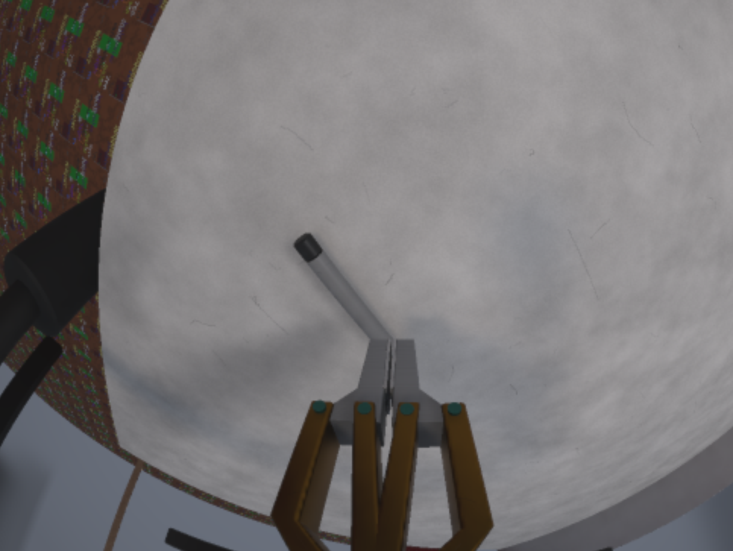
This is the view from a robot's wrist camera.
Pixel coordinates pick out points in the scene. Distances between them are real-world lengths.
d(the point at 612,229, the point at 506,111) - 3.3 inches.
the point at 559,443 depth estimate - 9.6 inches.
the pen at pixel 340,287 observed depth - 6.0 inches.
the point at 191,2 distance to camera - 3.6 inches.
farther of the point at 64,131 and the point at 547,67 - The point at 64,131.
the pen at pixel 340,287 → the point at 559,443 length - 10.4 inches.
the point at 506,111 camera depth - 4.3 inches.
the point at 612,229 depth (from camera) - 5.1 inches.
